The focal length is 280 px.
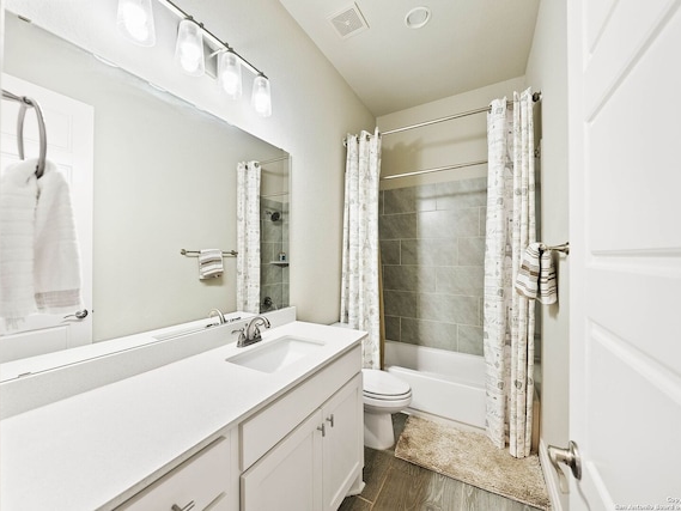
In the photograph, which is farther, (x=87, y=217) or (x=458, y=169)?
(x=458, y=169)

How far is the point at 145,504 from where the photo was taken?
0.56 m

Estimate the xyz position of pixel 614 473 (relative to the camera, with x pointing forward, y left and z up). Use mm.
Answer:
(465, -439, -350)

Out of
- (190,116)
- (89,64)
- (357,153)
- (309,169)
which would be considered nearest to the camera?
(89,64)

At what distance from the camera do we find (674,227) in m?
0.34

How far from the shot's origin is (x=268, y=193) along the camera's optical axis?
64.8 inches

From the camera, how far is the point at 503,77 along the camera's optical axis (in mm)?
2356

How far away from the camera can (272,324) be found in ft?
5.30

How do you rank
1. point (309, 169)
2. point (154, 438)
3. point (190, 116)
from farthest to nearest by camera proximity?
point (309, 169)
point (190, 116)
point (154, 438)

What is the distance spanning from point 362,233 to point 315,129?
0.85m

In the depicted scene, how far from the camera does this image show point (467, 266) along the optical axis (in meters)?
2.56

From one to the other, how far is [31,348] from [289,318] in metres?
1.13

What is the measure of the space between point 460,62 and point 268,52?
4.80ft

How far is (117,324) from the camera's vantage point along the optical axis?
3.22ft

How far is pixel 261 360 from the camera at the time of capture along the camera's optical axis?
4.43 ft

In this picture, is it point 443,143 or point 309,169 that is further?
point 443,143

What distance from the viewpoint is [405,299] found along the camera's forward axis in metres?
2.86

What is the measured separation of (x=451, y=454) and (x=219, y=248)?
184 centimetres

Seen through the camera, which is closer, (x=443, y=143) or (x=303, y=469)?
(x=303, y=469)

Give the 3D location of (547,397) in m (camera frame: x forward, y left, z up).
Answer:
(1.60, -1.15, -0.79)

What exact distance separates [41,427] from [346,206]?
78.4 inches

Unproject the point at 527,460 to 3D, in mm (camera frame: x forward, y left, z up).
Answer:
(1725, -1117, -1230)

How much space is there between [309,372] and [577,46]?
46.6 inches
